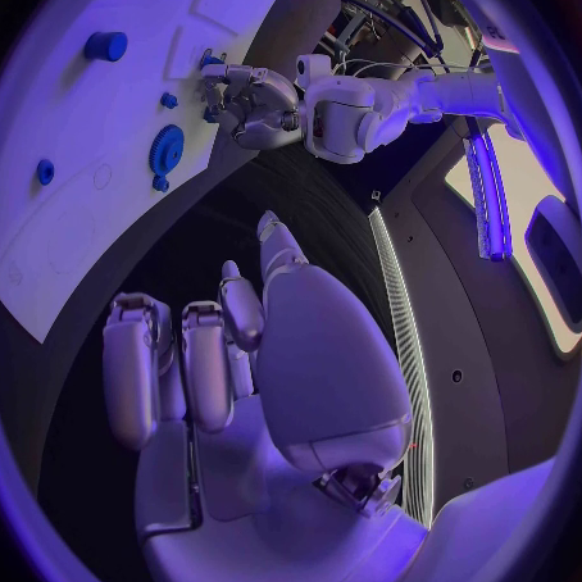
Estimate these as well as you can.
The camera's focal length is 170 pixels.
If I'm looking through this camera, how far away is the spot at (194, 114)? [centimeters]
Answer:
~18.1 centimeters.
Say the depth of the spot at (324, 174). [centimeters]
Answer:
~235.5 centimeters.
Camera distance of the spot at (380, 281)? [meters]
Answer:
~1.841 meters.
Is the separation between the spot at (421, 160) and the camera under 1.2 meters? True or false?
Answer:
False.
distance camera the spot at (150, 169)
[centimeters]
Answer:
~16.4 centimeters.
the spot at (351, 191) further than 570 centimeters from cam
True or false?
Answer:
False.
